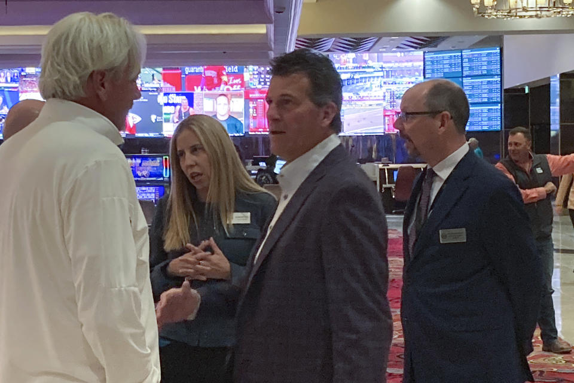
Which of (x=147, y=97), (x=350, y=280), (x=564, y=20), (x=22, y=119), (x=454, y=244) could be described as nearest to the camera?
(x=350, y=280)

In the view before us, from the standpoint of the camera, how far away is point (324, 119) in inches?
69.2

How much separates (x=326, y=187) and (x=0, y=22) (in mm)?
7664

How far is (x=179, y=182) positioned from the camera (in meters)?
2.52

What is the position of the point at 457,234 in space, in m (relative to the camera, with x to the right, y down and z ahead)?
(0.56, 0.14, 2.30)

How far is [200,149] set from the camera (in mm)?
2500

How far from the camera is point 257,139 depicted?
47.2 ft

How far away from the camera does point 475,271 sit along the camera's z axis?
2.30m

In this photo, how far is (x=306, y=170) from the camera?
1.75 m

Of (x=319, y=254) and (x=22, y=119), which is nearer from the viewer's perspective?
(x=319, y=254)

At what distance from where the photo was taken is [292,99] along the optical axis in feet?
5.74

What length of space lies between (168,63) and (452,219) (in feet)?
33.8

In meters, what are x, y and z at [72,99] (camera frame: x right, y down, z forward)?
(-0.48, -0.20, 1.55)

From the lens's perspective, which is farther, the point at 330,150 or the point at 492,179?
the point at 492,179

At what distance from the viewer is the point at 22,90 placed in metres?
12.8

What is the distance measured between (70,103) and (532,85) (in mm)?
15717

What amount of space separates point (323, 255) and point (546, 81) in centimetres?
1443

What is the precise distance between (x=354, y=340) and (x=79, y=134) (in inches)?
29.2

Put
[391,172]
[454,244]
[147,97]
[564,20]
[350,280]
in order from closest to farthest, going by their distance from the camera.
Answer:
[350,280], [454,244], [564,20], [147,97], [391,172]

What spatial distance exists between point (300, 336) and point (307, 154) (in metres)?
0.45

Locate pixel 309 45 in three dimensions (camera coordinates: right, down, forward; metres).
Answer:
(0.40, -2.59, 12.34)

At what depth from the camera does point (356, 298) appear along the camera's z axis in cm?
155

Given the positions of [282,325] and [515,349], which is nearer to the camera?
[282,325]
